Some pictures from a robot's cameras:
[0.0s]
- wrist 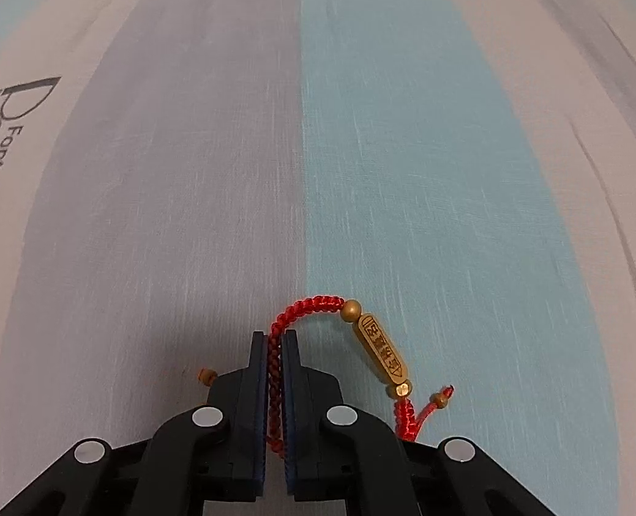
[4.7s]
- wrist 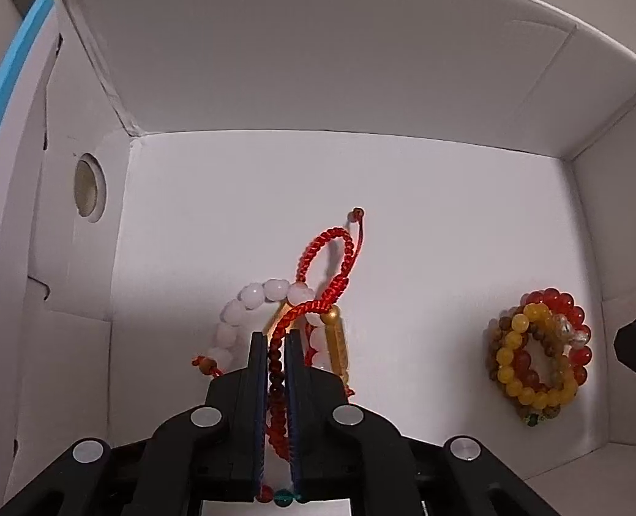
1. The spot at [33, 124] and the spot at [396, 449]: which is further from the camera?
the spot at [33, 124]
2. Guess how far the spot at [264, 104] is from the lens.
7.5 inches
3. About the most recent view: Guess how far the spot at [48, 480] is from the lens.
1.8 inches
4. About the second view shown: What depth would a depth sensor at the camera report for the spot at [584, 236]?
9.1 inches
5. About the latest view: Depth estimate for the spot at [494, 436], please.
7.2 inches
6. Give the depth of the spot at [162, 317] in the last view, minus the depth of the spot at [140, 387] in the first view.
2.0 inches
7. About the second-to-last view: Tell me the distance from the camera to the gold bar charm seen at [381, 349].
5.2 inches
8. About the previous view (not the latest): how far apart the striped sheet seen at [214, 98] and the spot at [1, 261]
5.9 inches
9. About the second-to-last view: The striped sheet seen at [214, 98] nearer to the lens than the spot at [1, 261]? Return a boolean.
false
